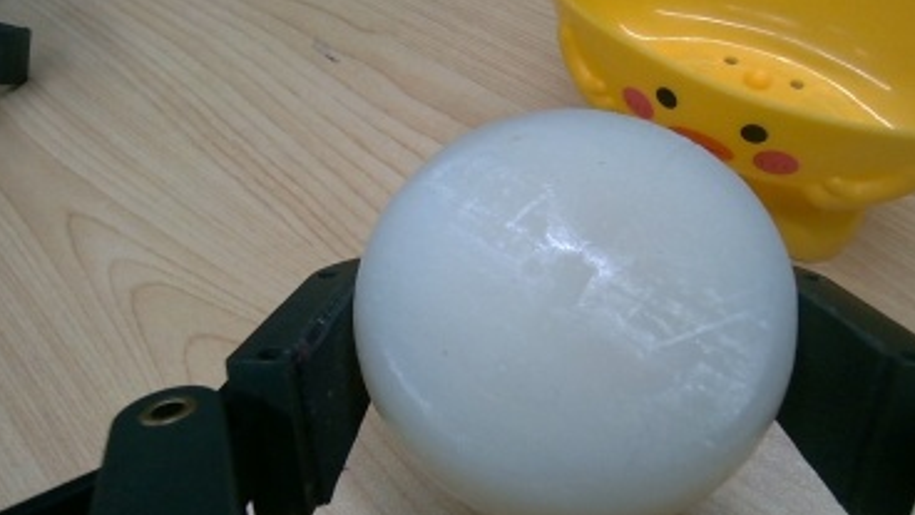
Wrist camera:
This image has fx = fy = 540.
For the yellow bowl seen at column 856, row 83 to end up at the white ball, does it shift right or left?
Answer: left
With respect to the white ball, does the yellow bowl seen at column 856, row 83 appear down or up in the frame?
Answer: up
Is the white ball more than 30 millimetres wide? True or false?
Answer: true
